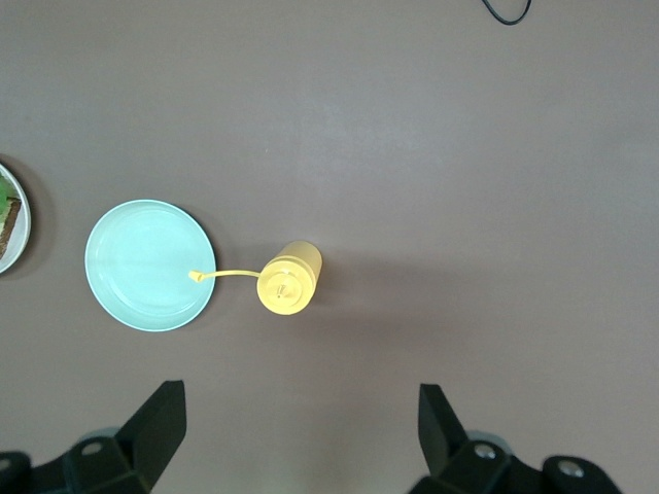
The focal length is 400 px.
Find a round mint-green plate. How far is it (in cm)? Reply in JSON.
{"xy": [145, 246], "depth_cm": 59.7}
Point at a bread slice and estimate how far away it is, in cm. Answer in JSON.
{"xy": [7, 220], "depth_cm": 59.7}
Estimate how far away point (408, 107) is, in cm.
55.6
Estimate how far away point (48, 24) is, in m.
0.566
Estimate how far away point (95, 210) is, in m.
0.602
